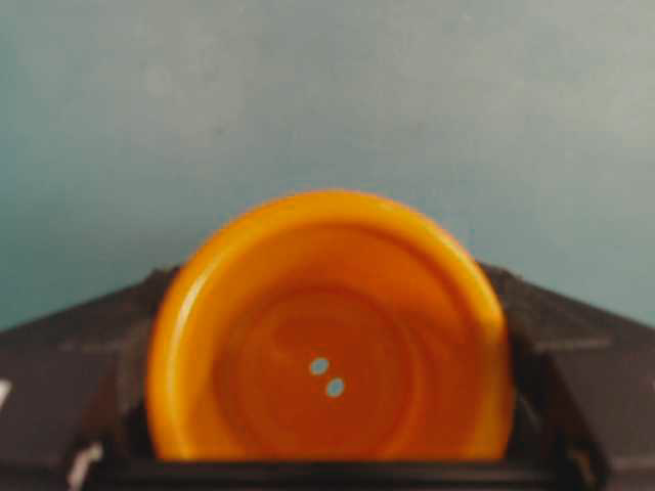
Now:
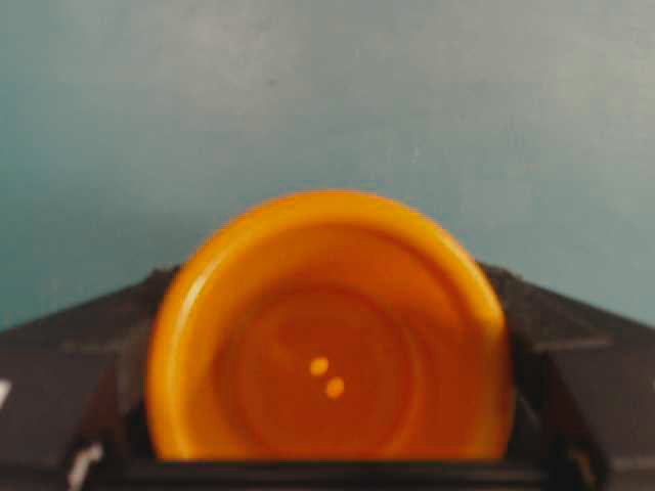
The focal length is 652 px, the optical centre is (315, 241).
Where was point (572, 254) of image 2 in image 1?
hidden
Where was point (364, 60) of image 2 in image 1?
[307, 108]
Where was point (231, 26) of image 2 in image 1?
[180, 78]
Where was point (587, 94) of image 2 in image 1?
[519, 134]
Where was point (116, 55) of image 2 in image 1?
[70, 109]
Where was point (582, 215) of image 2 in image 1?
[515, 249]
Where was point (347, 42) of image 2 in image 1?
[290, 90]
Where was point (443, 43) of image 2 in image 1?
[382, 89]
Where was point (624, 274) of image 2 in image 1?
hidden
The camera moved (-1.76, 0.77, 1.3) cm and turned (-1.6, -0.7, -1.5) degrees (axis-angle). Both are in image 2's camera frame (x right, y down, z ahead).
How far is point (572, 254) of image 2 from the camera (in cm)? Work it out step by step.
In image 1: hidden, so can't triangulate
Depth ≈ 23.8 cm
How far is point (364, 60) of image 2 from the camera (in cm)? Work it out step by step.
In image 1: (307, 108)
Lens distortion: small
Corrected for the turn = (307, 108) rotated by (1.6, 0.7, 1.5) degrees = (319, 89)
Parallax in x = 319 − 364 = -45 px
Pixels from centre = 319 − 315 = 4 px
Depth = (focal length × move right − pixels from centre × move ahead) ÷ parallax = (652 × (-1.76) − 4 × 1.3) ÷ (-45) = (-1147.52 − 5.2) ÷ (-45) = -1152.72 ÷ (-45) = 25.6 cm
